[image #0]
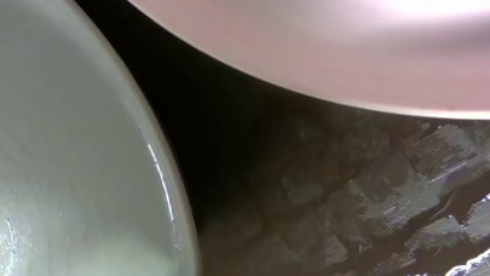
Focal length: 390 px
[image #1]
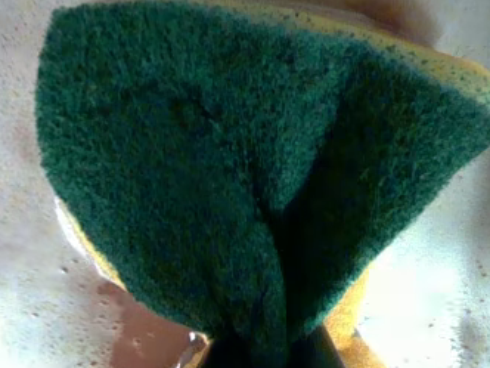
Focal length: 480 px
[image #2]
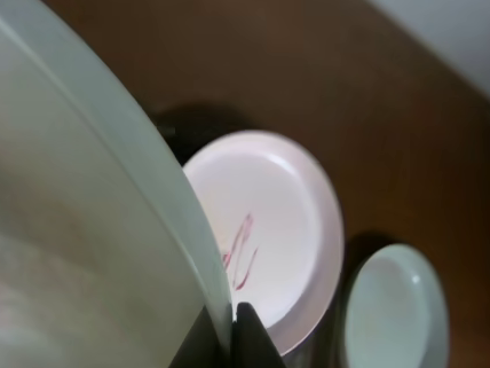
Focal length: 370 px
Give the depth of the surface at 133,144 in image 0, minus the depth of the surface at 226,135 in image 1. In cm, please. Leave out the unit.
3.6
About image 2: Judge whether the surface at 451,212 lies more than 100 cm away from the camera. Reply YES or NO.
NO
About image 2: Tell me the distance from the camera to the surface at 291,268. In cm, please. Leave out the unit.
34.4
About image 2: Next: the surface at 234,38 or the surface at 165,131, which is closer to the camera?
surface at 165,131
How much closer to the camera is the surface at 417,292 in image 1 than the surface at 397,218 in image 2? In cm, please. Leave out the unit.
36.9
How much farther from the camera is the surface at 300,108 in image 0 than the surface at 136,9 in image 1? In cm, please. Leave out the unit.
3.0
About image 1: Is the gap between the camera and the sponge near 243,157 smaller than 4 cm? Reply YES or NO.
NO
